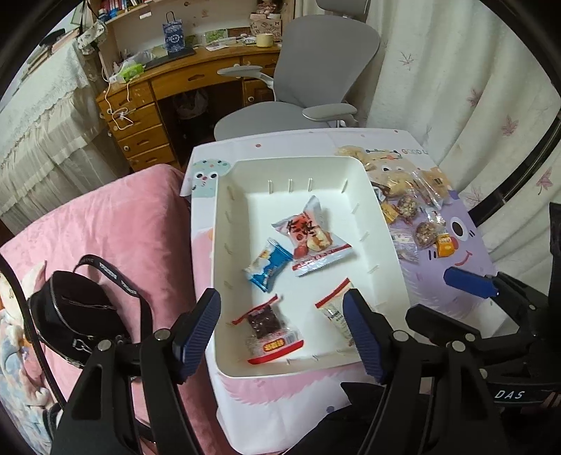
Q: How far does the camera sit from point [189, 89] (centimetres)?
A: 87.8
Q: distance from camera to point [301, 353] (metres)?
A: 0.282
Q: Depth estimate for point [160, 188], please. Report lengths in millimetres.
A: 580
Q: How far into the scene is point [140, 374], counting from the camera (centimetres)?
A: 6.4
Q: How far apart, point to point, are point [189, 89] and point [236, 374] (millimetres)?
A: 1236
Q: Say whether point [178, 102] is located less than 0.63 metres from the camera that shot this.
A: no
